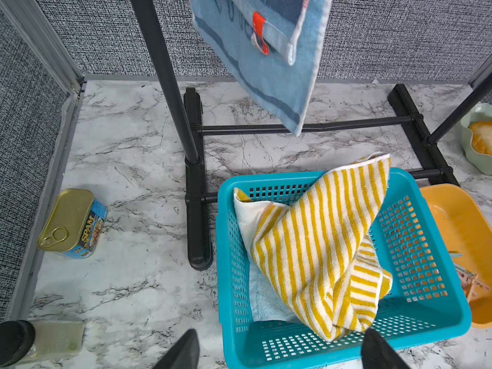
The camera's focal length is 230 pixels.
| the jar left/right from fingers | 0.263 m to the left |
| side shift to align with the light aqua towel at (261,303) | 0.024 m to the left |
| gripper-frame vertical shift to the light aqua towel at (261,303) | 0.199 m down |
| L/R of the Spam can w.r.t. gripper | left |
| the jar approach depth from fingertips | 0.091 m |
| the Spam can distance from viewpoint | 0.347 m |
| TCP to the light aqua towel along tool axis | 0.198 m |
